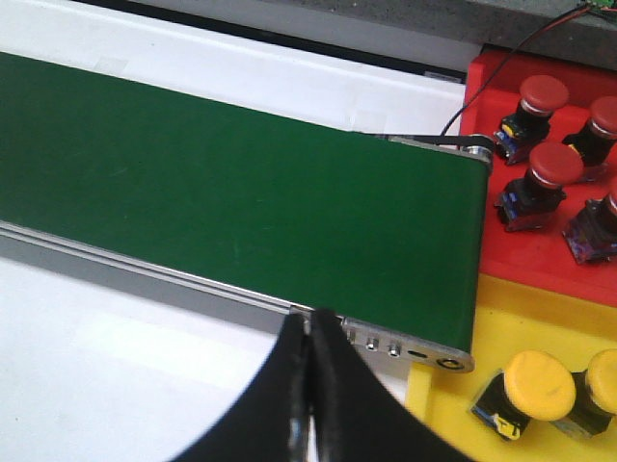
Question: The yellow button at (541, 390) is where the small red-capped push button at (545, 93) needs to go. Does it have to move closer to the camera or farther from the camera?
Answer: closer

Question: Ignoring horizontal offset, is the yellow tray at (519, 318) down or up from the small red-capped push button at (545, 93) in the frame?
Answer: down

Question: Tell me whether the yellow tray at (519, 318) needs to go down or up in the image to reach the yellow button at (541, 390).
Answer: down

Question: When the red plastic tray at (534, 259) is moved to the small red-capped push button at (545, 93), is the motion up or down in the image?
Answer: up

Question: For lining up with the yellow button at (541, 390), which lateral direction is correct for the gripper?
Answer: right

Question: Does the hand show up to the right of the small red-capped push button at (545, 93) in the frame?
Answer: nope

Question: If the camera-carrying gripper advances 20 centimetres, do the fingertips travel past the point even with the red plastic tray at (534, 259)?
Answer: nope

Question: left or right: which way must the red plastic tray at (534, 259) be moved to line up with the gripper?
Answer: left

